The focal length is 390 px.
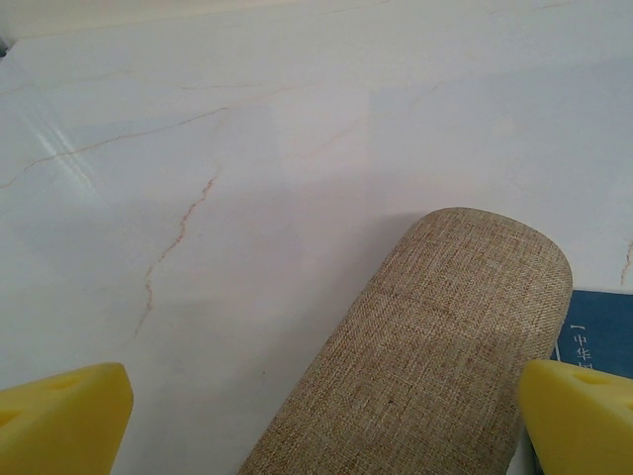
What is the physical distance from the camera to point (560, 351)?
5.37 inches

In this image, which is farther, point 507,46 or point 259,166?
point 507,46

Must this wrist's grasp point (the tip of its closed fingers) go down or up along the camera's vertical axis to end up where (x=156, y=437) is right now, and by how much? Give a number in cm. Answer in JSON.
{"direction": "down", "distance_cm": 3.9}

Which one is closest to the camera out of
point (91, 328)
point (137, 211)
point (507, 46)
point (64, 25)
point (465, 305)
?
point (465, 305)

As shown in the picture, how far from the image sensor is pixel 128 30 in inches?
14.19

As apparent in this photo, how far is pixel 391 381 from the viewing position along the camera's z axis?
0.376ft

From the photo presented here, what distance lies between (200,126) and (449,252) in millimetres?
187

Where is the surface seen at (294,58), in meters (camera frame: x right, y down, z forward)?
(-0.017, -0.137, 0.297)

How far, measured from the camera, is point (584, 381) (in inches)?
3.08

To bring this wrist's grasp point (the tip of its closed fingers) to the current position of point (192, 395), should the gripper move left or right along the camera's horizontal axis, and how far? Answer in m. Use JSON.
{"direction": "left", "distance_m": 0.050}

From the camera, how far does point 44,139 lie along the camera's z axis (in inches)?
10.41

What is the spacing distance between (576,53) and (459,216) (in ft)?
0.68

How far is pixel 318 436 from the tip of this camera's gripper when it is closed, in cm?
2.4

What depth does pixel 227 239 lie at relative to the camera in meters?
0.19

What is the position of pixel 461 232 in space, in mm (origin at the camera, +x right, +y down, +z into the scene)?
(54, -2, 146)

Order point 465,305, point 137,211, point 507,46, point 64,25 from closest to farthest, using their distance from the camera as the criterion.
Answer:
point 465,305 < point 137,211 < point 507,46 < point 64,25

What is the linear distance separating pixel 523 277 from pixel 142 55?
1.099ft

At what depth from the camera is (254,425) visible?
0.14 m

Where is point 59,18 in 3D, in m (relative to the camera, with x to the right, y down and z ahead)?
(-0.249, -0.211, 0.373)

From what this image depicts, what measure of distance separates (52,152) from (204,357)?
7.52 inches

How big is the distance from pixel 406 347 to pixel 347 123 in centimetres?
16.1

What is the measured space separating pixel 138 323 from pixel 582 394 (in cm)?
16.2

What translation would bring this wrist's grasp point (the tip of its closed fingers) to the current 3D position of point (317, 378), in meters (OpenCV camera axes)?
(-0.001, 0.007, 0.023)

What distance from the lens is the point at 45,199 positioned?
0.23 metres

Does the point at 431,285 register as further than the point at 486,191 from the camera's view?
No

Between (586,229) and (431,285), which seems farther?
(586,229)

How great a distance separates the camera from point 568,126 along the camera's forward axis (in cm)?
22.1
